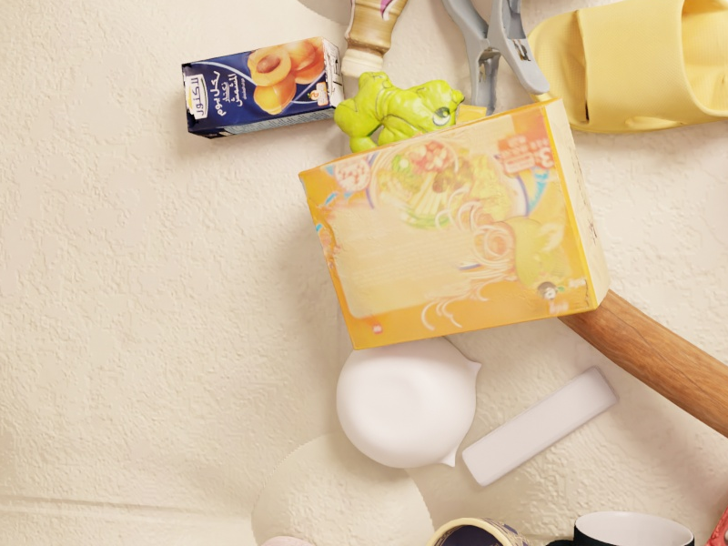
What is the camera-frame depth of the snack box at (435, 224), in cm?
62.0
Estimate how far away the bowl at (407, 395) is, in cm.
65.7
